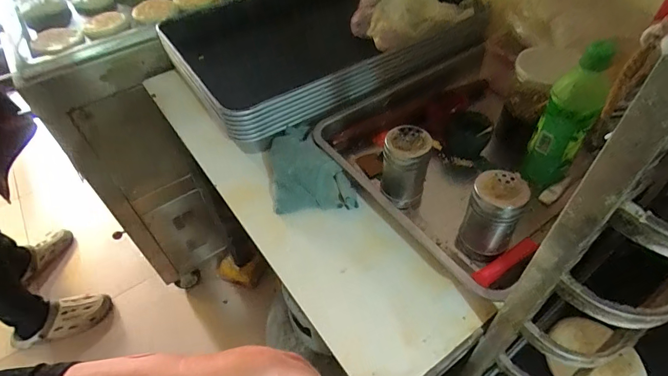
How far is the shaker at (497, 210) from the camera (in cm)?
49.1
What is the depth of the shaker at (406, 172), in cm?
55.7
